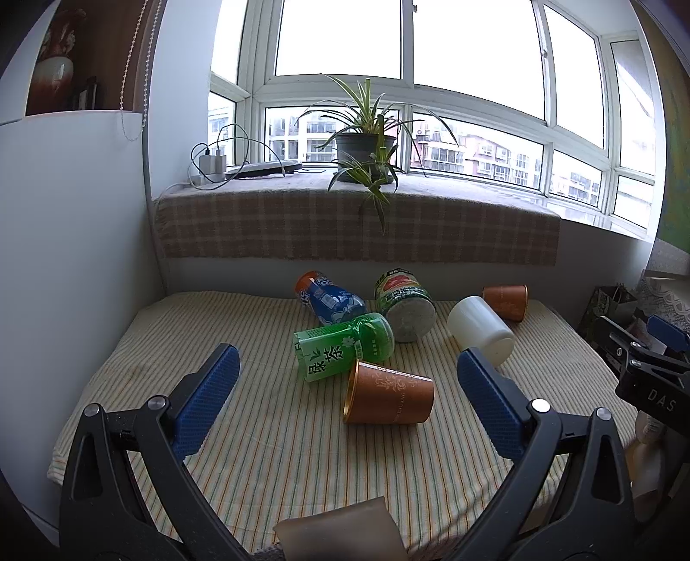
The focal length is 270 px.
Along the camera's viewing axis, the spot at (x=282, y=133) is 111.6 cm out.
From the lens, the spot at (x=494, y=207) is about 47.5 cm away.
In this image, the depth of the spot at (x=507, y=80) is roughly 98.5 cm.
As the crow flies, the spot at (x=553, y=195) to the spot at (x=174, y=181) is 189.3 cm.
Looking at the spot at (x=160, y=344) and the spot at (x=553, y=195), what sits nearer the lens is the spot at (x=160, y=344).
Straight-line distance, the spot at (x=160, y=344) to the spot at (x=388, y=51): 140.2 cm.
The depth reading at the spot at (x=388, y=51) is 92.3 cm.
